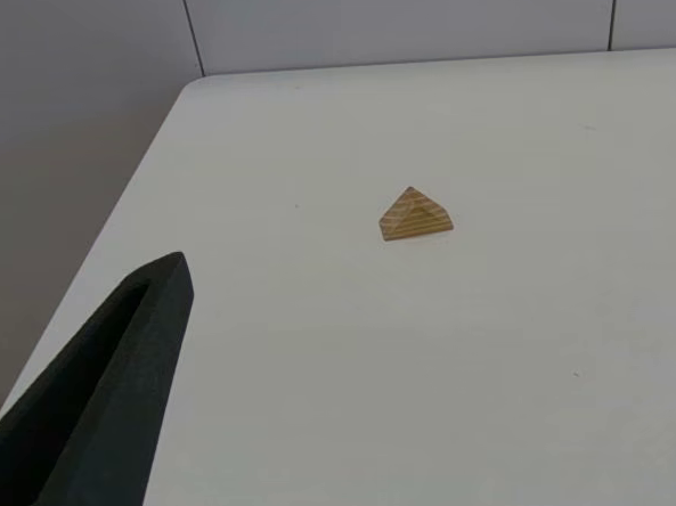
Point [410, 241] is zero inches above the table.
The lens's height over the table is twelve inches.
